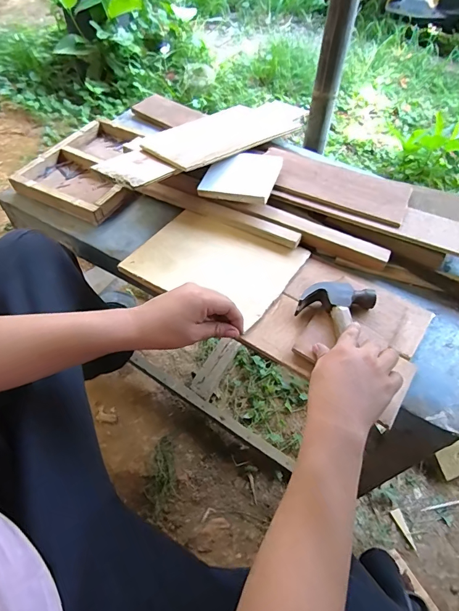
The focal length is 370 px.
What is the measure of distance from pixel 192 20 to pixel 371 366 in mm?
2116

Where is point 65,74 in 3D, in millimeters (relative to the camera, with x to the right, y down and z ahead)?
(-864, -1214, 1956)

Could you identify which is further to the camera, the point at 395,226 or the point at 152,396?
the point at 152,396

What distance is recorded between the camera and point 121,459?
99.8 centimetres

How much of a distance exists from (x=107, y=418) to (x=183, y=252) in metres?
0.624

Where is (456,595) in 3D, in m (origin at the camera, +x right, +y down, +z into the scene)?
(0.497, 0.638, 0.816)

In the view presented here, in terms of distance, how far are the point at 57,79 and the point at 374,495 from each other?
2349 millimetres

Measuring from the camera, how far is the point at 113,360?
0.985 m

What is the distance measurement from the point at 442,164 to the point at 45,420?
181.4 cm

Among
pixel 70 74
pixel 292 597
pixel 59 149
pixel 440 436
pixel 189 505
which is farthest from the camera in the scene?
pixel 70 74

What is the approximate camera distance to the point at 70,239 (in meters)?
0.730

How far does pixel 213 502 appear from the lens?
95.8 centimetres

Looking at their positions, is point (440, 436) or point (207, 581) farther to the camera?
point (440, 436)

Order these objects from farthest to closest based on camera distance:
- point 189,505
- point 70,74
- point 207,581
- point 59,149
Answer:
point 70,74, point 189,505, point 59,149, point 207,581

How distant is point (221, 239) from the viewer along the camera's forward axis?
675mm

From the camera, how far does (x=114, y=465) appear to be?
992 millimetres

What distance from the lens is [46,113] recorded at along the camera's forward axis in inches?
71.12

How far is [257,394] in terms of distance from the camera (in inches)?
43.52

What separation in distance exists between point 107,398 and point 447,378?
0.875m

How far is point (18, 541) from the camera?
0.368m

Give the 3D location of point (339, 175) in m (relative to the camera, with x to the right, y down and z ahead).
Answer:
(0.215, -0.255, 0.727)

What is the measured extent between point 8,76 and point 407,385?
2318 mm

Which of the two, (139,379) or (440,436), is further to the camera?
(139,379)
